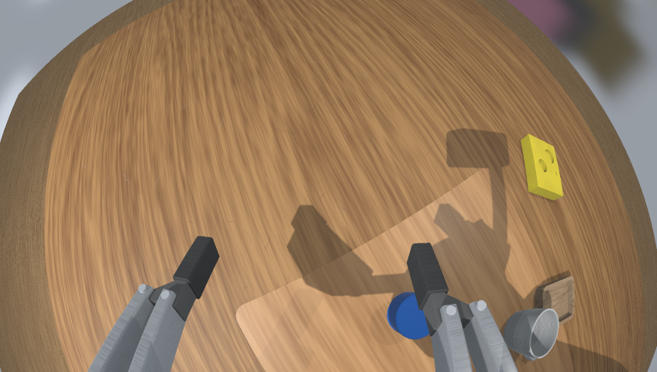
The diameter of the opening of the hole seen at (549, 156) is 2.1cm.
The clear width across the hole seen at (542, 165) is 1.9cm.
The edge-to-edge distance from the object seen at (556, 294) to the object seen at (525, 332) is 0.9cm.
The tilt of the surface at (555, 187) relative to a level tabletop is 0 deg.
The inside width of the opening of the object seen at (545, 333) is 4.7cm.
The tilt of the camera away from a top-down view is 21 deg.
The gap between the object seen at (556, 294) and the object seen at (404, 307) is 14.8cm.
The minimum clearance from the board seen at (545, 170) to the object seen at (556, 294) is 10.4cm.
